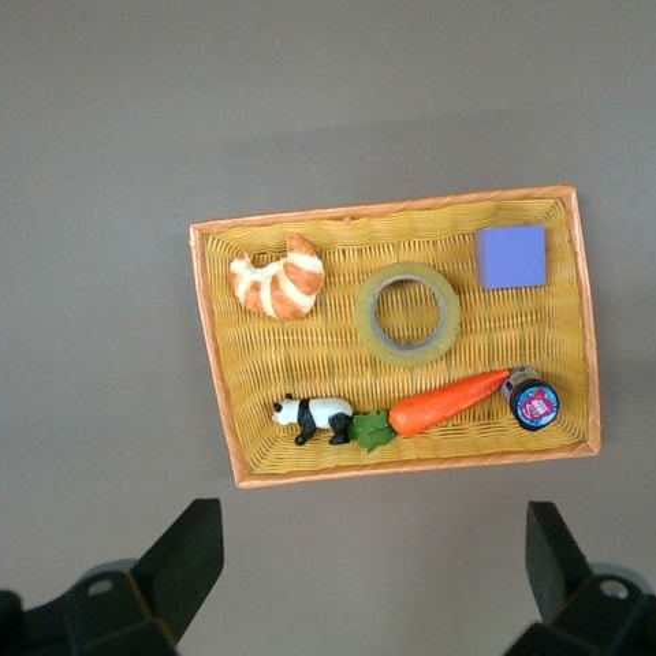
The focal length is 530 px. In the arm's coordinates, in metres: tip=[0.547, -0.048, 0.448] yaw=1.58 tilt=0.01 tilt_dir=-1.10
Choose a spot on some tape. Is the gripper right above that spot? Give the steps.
Tape: pixel (398, 354)
Spot straight below the gripper: (401, 355)
Error right in the image: about -0.004 m
Error up in the image: about 0.001 m
Image right, in the arm's axes = (cos(yaw), sin(yaw)) = (cos(1.58), sin(1.58)) = (-0.009, 1.000)
Image up, in the arm's axes = (-sin(yaw), cos(yaw)) = (-1.000, -0.009)
Move = error right * image right + error up * image up = -0.004 * (-0.009, 1.000) + 0.001 * (-1.000, -0.009) = (-0.001, -0.004) m
Target = tip + move = (0.547, -0.048) + (-0.001, -0.004) = (0.546, -0.052) m
Distance to move = sqrt((-0.001)^2 + (-0.004)^2) = 0.004 m
Lined up (within 0.02 m)? 0.004 < 0.02, so yes
